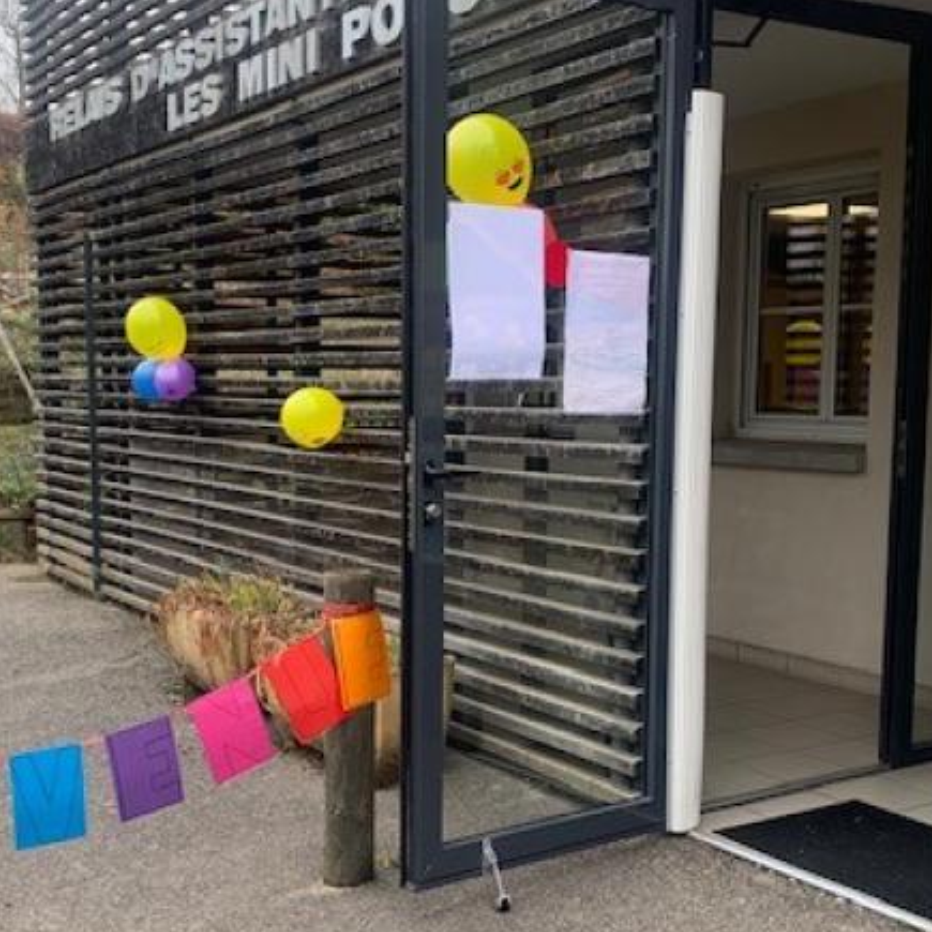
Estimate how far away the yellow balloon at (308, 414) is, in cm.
544.5
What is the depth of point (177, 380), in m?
7.121
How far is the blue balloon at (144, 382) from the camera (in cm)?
727.0
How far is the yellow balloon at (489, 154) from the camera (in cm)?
362.1
